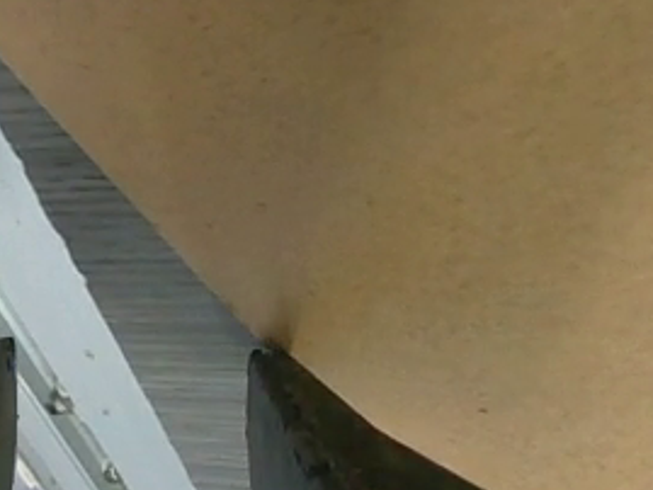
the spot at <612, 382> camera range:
14 centimeters.
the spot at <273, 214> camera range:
13 centimeters.
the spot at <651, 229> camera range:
12 centimeters.
